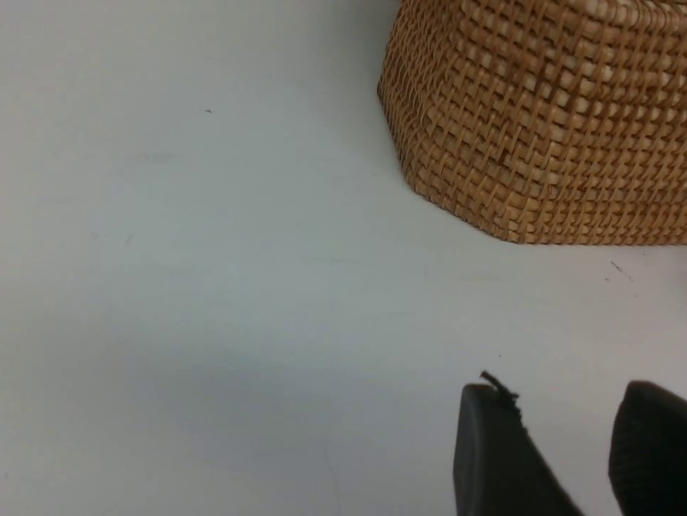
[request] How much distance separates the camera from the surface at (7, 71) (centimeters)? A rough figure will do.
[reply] It's 32 cm away.
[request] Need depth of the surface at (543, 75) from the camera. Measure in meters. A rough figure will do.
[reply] That's 0.27 m.
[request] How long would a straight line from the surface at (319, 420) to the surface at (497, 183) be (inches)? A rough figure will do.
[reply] Close to 5 in.
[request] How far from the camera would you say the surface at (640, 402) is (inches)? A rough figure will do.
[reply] Approximately 4 in.
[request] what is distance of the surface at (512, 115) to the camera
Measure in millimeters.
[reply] Roughly 281 mm from the viewpoint.
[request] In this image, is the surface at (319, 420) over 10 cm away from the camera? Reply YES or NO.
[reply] YES
